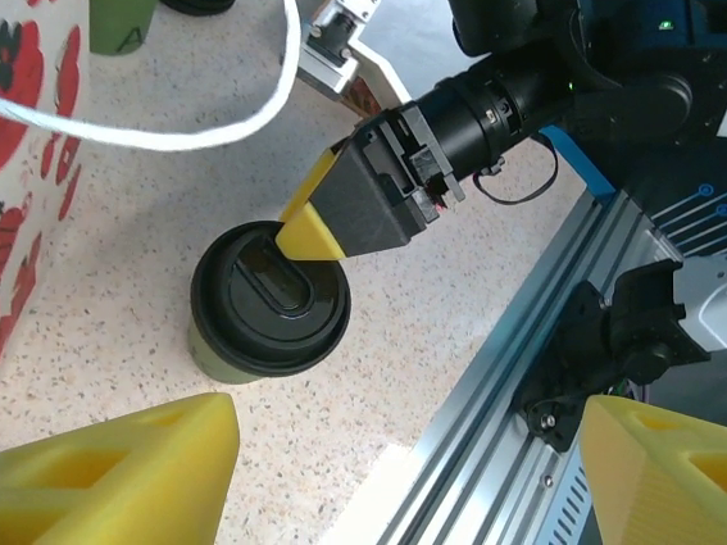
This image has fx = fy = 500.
Q: Would the takeout coffee seen at <267, 308> need to move right to be level horizontally with the gripper, the gripper staying put?
A. Yes
B. No
A: A
Q: Which sideways direction is toward the aluminium rail seen at <530, 353> for the gripper, left or right?
A. left
B. right
A: B
Q: versus the aluminium rail seen at <530, 353>, is the takeout coffee seen at <267, 308> farther or closer in camera depth?
A. farther
B. closer
A: B
